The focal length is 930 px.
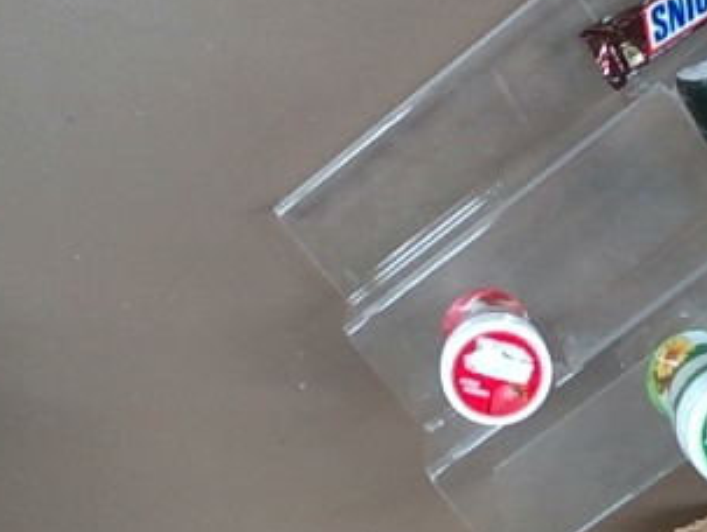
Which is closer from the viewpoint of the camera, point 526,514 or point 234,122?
point 526,514

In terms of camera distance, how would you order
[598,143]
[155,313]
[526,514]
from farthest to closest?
[155,313] > [598,143] > [526,514]

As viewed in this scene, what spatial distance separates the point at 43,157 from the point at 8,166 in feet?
0.076

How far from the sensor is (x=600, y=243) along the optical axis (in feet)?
1.948

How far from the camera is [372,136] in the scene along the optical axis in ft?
1.918

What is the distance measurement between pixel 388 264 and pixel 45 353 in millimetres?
237

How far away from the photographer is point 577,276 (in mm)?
597

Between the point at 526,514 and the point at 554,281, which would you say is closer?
the point at 526,514

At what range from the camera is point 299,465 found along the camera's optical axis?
63.6 centimetres

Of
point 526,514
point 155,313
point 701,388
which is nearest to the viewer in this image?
point 701,388

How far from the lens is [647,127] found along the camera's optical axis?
1.886 ft

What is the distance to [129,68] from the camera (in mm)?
593

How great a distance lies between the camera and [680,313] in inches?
21.72

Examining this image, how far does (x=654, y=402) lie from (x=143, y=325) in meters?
0.334

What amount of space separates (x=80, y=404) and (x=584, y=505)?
34.0 cm

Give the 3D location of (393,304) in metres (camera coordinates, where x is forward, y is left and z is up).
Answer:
(0.536, -0.023, -0.022)

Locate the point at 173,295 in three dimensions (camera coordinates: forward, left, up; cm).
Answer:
(62.0, 11.7, -1.9)

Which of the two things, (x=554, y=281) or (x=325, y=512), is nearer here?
(x=554, y=281)

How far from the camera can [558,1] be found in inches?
22.03

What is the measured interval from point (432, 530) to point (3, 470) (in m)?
0.296

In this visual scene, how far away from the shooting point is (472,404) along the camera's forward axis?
0.405 metres

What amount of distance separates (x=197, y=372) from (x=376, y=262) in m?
0.143

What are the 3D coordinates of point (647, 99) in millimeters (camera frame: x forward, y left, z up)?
(537, -174, 99)
